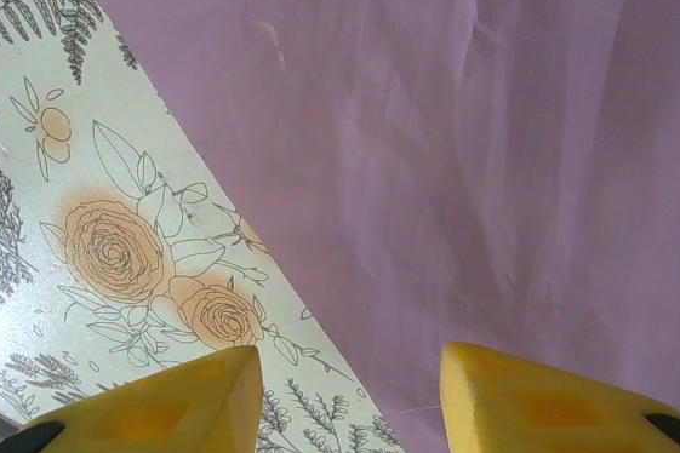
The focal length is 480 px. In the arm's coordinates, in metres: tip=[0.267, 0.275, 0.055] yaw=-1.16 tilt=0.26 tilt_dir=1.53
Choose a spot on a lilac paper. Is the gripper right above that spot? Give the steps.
Lilac paper: pixel (456, 98)
Spot straight below the gripper: (384, 264)
Offset right in the picture: about 0.017 m
Offset up in the picture: about 0.047 m
Picture right, in the arm's axes = (cos(yaw), sin(yaw)) = (cos(-1.16), sin(-1.16)) = (0.399, -0.917)
Picture up, in the arm's axes = (-sin(yaw), cos(yaw)) = (0.917, 0.399)
Move = offset right * picture right + offset up * picture up = 0.017 * (0.399, -0.917) + 0.047 * (0.917, 0.399) = (0.050, 0.003) m
Target = tip + move = (0.267, 0.275) + (0.050, 0.003) = (0.317, 0.278) m
Length of the move = sqrt(0.050^2 + 0.003^2) = 0.050 m
Lined up (within 0.02 m)? 0.050 >= 0.02, so no
